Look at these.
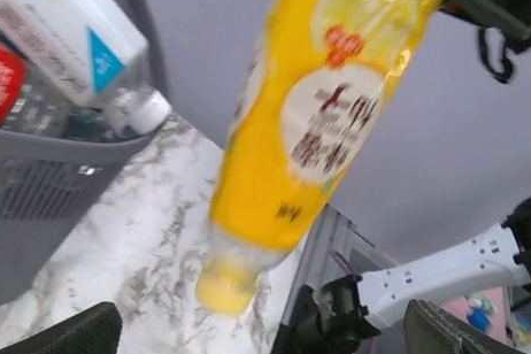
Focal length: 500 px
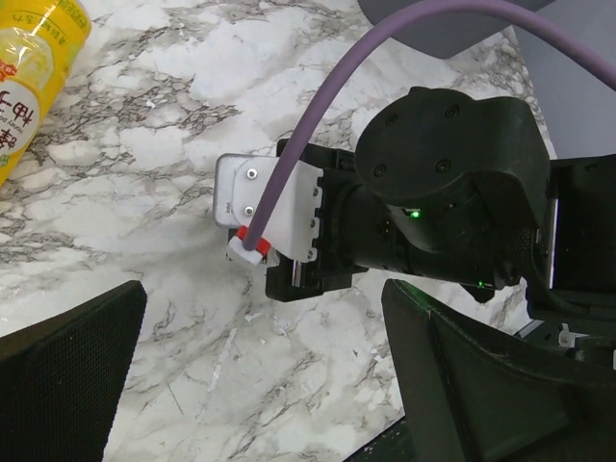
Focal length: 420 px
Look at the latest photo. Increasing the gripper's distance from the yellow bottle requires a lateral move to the right.
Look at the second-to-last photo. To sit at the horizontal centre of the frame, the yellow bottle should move left.
